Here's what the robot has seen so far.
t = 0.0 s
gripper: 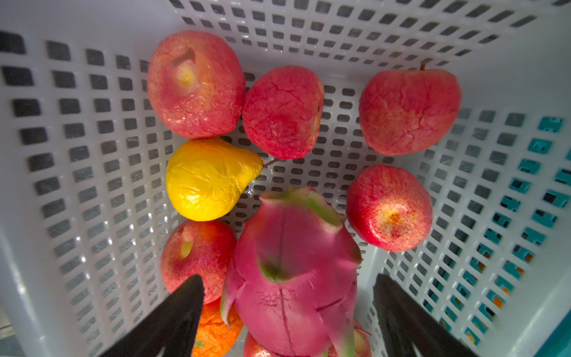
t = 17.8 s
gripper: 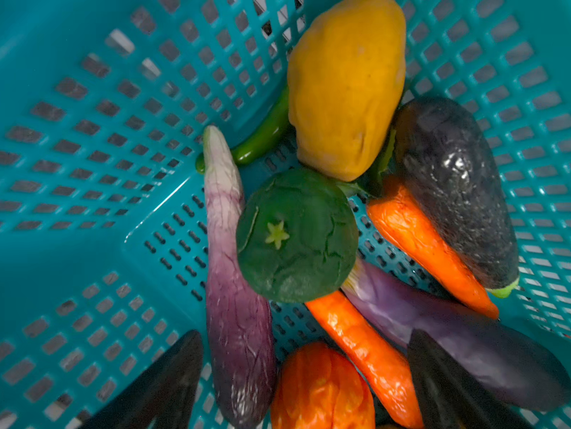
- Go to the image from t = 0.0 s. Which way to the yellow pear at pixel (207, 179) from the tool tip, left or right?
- Pretty sure it's left.
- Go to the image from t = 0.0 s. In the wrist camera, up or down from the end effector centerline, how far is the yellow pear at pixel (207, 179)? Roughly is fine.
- Jog 29 millimeters up.
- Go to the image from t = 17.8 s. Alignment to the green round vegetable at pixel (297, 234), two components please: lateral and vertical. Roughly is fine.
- It needs 2 millimeters left and 28 millimeters up.
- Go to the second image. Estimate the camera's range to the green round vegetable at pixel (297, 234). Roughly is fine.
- The green round vegetable at pixel (297, 234) sits about 109 millimeters away.
